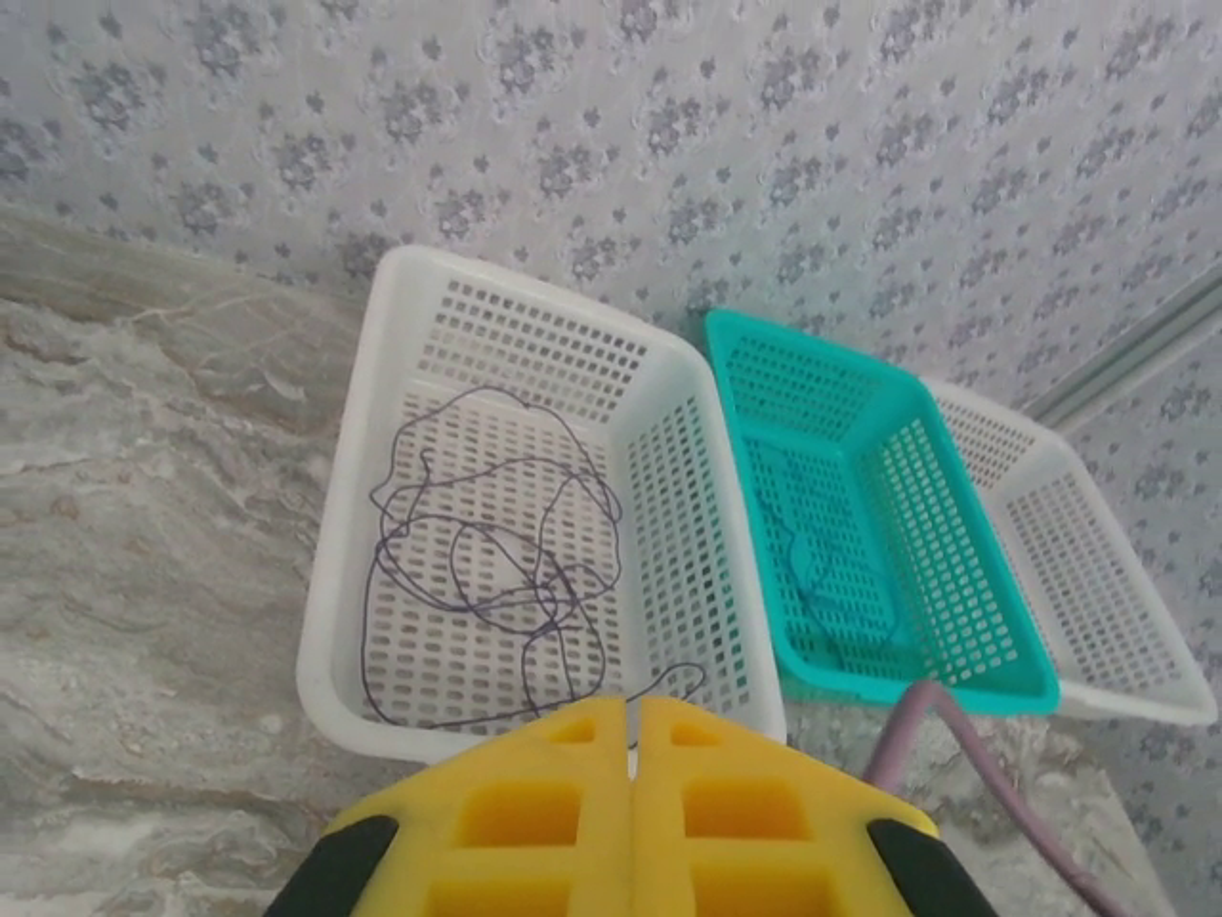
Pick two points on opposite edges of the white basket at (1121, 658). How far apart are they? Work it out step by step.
True size ~ 35.7 cm
Edges: (964, 390), (1144, 717)
Size in pixels = sqrt((1144 - 964)**2 + (717 - 390)**2) = 373 px
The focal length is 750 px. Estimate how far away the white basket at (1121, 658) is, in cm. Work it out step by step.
Depth = focal length * true size / size in pixels = 750 * 35.7 / 373 = 71.8 cm
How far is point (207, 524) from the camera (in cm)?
44.1
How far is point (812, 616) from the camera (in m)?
0.633
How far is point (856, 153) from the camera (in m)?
0.585
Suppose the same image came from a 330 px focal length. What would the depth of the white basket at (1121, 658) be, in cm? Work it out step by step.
Depth = focal length * true size / size in pixels = 330 * 35.7 / 373 = 31.6 cm
